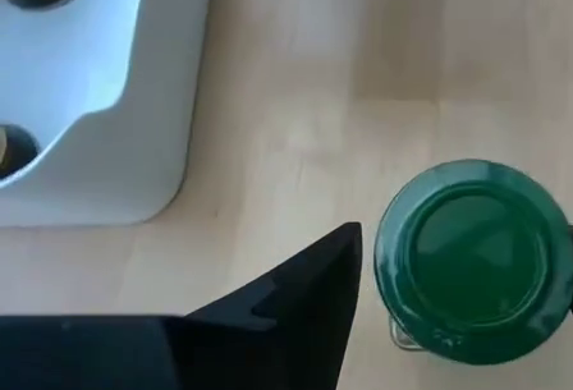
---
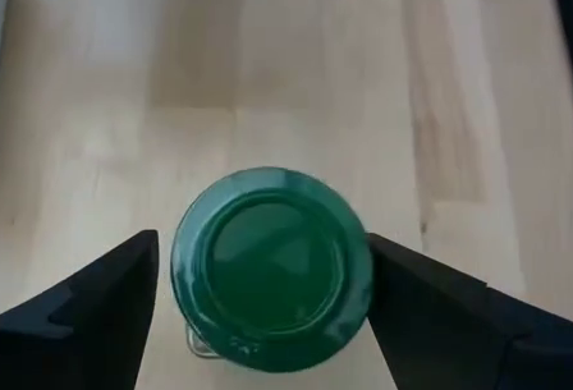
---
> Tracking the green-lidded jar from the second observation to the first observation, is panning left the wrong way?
yes
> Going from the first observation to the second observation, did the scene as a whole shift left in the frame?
yes
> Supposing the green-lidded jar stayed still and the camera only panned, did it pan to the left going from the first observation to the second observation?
no
